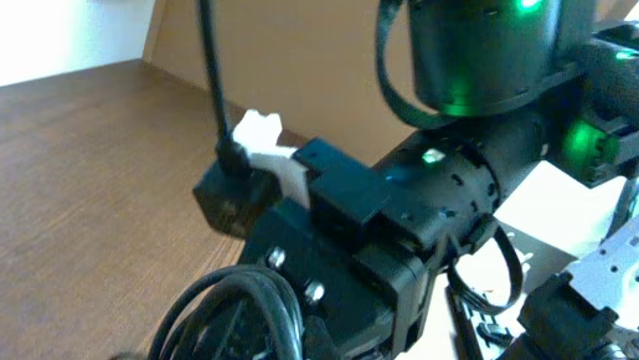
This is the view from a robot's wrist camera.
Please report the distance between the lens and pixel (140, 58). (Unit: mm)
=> 917
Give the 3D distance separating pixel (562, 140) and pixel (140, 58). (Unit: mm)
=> 927
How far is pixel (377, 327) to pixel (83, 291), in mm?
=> 312
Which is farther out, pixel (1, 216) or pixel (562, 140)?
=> pixel (1, 216)
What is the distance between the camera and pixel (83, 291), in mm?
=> 343
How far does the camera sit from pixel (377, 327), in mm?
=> 136
